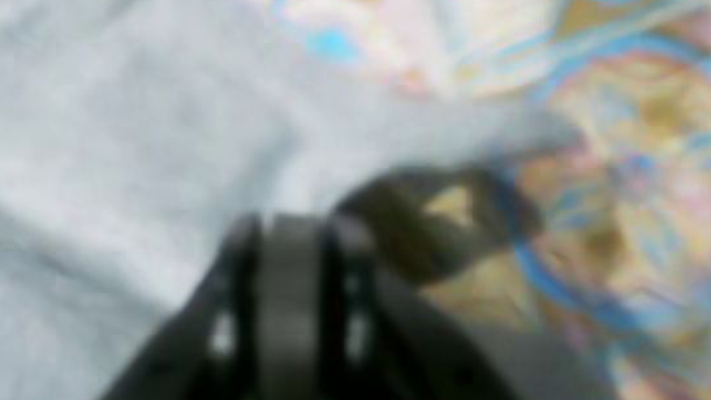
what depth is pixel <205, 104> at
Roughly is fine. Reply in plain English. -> The camera sees pixel <205, 104> at a depth of 8 inches.
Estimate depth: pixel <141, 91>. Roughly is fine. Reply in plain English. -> The distance between the lens and pixel <141, 91> is 8 inches.
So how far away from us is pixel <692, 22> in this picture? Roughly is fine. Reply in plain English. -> Looking through the camera, pixel <692, 22> is about 9 inches away.
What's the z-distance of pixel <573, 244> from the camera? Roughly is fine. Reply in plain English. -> Judging by eye, pixel <573, 244> is 9 inches from the camera.
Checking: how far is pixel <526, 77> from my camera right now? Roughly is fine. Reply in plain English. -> From where the picture was taken, pixel <526, 77> is about 9 inches away.
